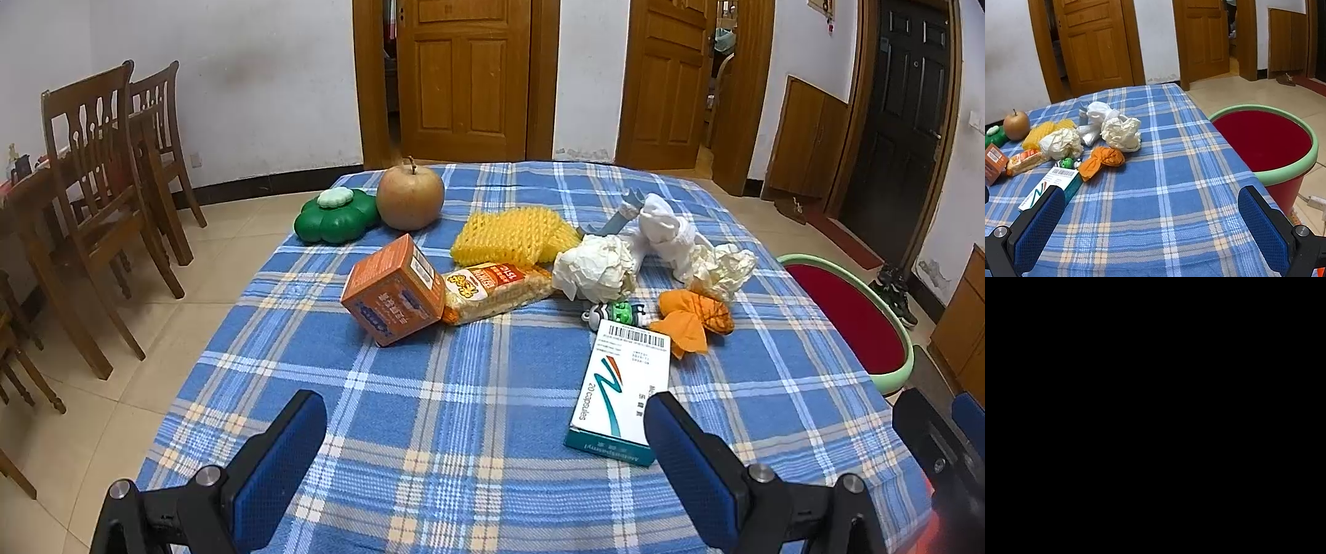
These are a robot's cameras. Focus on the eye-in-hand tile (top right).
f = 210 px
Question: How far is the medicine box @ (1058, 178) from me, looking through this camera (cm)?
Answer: 24.8 centimetres

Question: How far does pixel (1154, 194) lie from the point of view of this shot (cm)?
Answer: 23.7 centimetres

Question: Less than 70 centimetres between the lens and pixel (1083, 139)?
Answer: Yes

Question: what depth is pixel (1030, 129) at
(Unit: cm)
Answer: 41.9 centimetres

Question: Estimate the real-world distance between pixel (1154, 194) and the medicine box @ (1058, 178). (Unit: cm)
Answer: 12.9 centimetres

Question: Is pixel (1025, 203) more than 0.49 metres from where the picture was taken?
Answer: No

